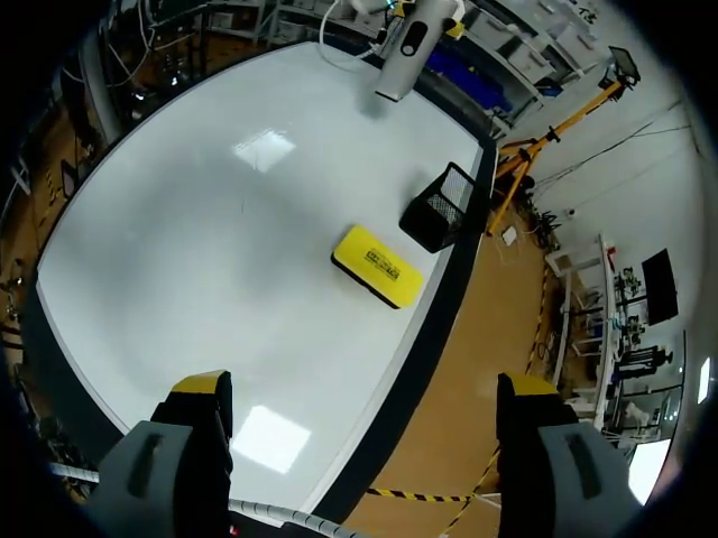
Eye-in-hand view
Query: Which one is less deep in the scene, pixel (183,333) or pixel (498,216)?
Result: Pixel (183,333).
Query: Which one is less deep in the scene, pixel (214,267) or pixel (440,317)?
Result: Pixel (214,267).
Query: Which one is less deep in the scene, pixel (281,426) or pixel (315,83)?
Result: Pixel (281,426).
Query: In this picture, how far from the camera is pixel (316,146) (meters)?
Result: 0.318 m.
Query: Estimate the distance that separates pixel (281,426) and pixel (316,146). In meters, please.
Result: 0.379 m.
